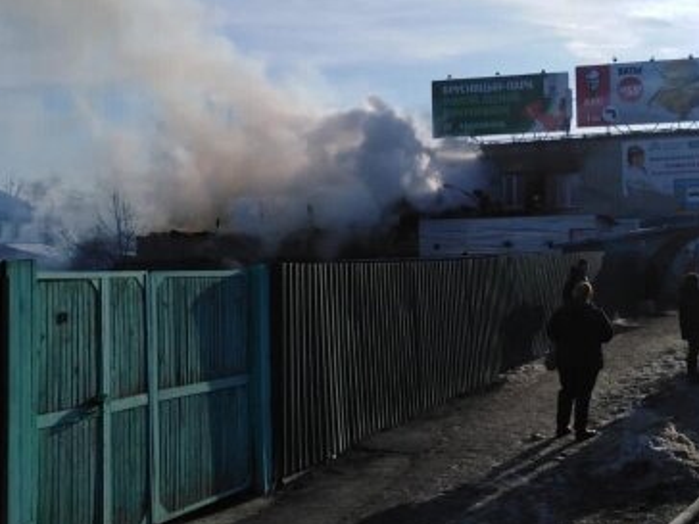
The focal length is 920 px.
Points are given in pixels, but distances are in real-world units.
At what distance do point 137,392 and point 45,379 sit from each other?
90cm

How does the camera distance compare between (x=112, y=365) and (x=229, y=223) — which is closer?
(x=112, y=365)

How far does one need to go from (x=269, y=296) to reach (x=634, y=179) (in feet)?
125

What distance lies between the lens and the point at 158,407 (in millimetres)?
6538

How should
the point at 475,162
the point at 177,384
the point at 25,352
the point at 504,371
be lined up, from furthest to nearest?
the point at 475,162
the point at 504,371
the point at 177,384
the point at 25,352

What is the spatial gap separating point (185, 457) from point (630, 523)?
10.6 feet

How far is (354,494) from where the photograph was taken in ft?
24.7

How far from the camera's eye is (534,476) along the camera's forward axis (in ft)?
25.3

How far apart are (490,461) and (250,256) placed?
2847cm

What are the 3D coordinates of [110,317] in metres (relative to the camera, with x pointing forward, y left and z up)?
(6.15, 1.56, -0.36)

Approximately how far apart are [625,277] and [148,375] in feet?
67.3

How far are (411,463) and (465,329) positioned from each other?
4295 mm

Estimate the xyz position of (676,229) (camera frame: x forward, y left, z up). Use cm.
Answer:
(2712, -980, 98)

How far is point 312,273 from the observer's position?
8.69m

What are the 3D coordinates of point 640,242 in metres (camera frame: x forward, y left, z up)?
(27.72, -8.88, 0.59)

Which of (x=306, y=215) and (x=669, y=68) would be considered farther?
(x=669, y=68)

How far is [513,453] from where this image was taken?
28.4ft

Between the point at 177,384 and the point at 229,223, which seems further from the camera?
the point at 229,223

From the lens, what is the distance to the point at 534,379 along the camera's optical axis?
13561 mm

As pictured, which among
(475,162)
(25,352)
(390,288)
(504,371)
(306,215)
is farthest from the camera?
(475,162)

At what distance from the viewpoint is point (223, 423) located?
7269 millimetres

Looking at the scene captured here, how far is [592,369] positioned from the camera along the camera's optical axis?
8.92 meters

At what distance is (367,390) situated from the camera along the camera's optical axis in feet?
31.8
